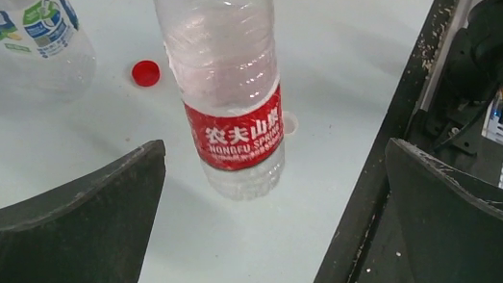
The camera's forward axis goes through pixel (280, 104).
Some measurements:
**pos of the label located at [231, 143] relative to cam, x right, y down, z forward, in meters**
(-0.030, 0.024, 0.229)

